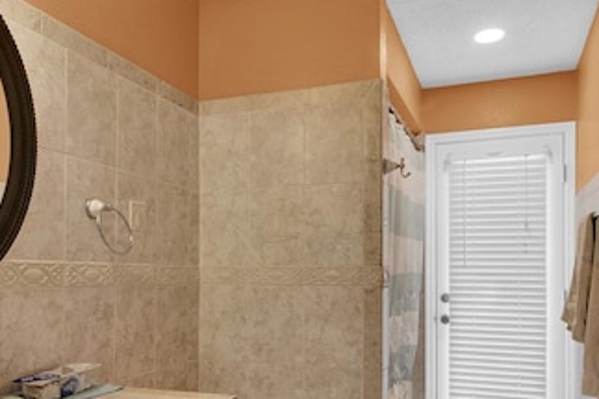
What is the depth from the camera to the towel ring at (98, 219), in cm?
192.0
